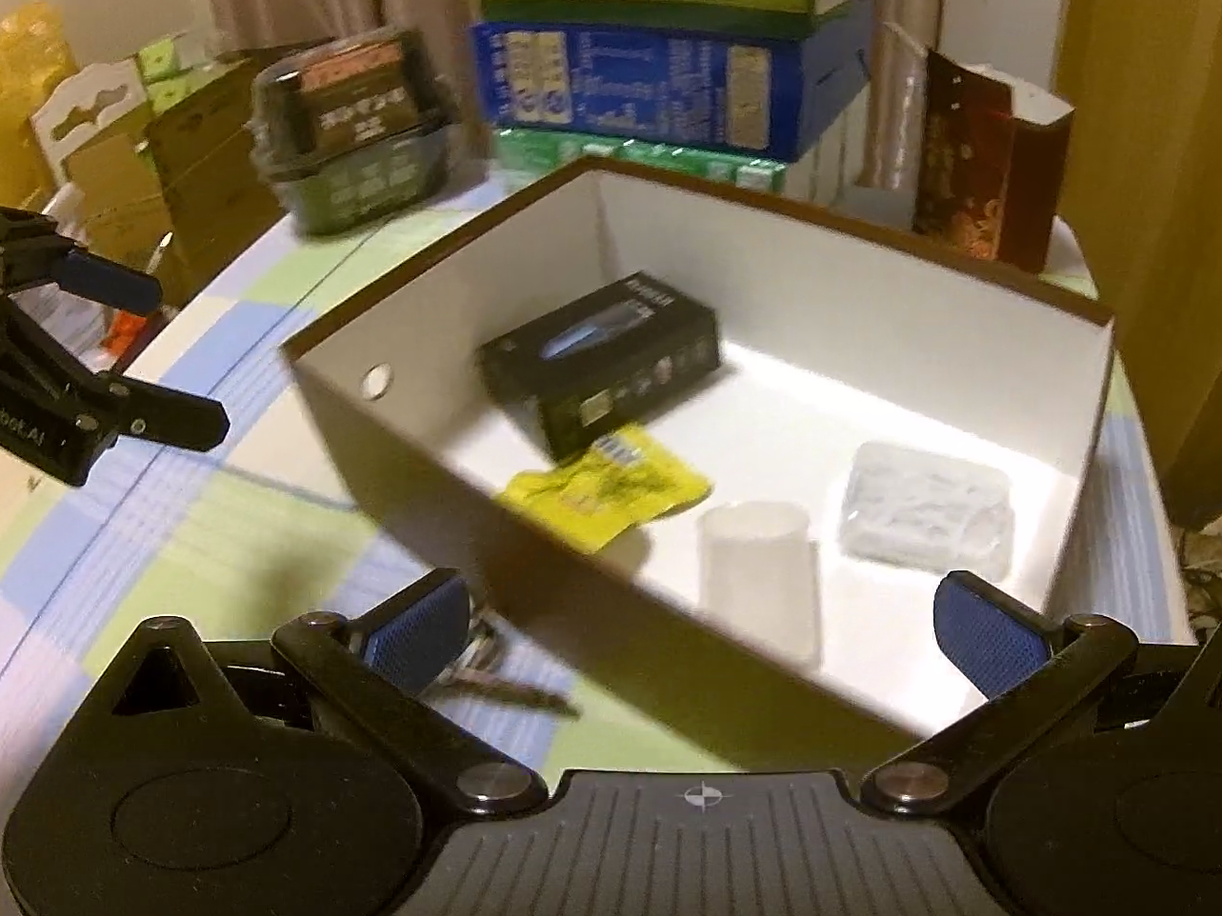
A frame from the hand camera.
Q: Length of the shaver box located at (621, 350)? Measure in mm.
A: Approx. 136 millimeters.
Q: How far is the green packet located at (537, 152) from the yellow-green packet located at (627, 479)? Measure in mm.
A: Approx. 319 millimeters.
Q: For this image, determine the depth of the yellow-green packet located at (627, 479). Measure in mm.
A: Approx. 383 millimeters.
